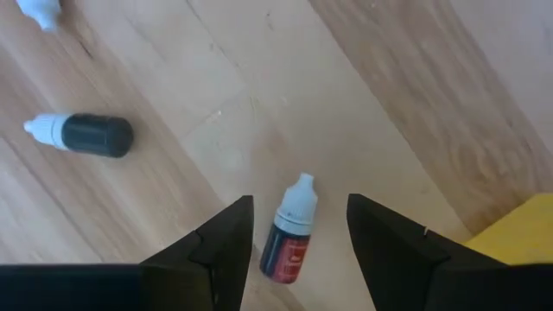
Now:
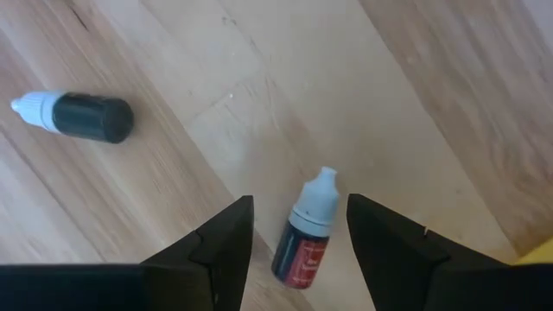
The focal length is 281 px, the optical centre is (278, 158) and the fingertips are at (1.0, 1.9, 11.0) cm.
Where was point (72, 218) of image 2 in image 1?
[76, 228]
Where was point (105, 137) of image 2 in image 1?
[109, 153]
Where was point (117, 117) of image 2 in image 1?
[119, 134]
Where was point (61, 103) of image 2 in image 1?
[70, 123]
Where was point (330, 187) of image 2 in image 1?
[309, 190]
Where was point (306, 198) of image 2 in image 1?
[288, 201]
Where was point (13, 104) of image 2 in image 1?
[26, 126]
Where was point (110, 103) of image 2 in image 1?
[112, 122]
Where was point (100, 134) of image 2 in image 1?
[104, 150]
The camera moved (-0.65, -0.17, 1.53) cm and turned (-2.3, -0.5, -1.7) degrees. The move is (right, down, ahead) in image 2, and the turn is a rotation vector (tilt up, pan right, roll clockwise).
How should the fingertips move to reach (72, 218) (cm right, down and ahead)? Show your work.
Same point in image 1: (76, 228)
Lens distortion: small
With the camera's turn undone = (76, 228) rotated by (2.3, 0.5, 1.7) degrees = (80, 210)
Parallax in x = 80 − 72 = 8 px, too small to triangulate
Depth ≈ 14.2 cm
Right of the camera ≈ -10.6 cm
Down from the camera ≈ 3.1 cm
From the fingertips = (right, down, depth) − fingertips = (-10.6, 3.1, 14.2) − (1.0, 1.9, 11.0) = (-11.6, 1.2, 3.2) cm
Between the fingers? no
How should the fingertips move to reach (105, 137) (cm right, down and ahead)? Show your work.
Same point in image 1: (109, 153)
Lens distortion: small
With the camera's turn undone = (109, 153) rotated by (2.3, 0.5, 1.7) degrees = (112, 137)
Parallax in x = 112 − 105 = 7 px, too small to triangulate
Depth ≈ 11.8 cm
Right of the camera = (x − centre x) × depth ÷ focal length = (105 − 278) × 11.8 ÷ 281 = -7.3 cm
Down from the camera = (y − centre y) × depth ÷ focal length = (137 − 158) × 11.8 ÷ 281 = -0.9 cm
From the fingertips = (right, down, depth) − fingertips = (-7.3, -0.9, 11.8) − (1.0, 1.9, 11.0) = (-8.3, -2.8, 0.8) cm
Between the fingers? no
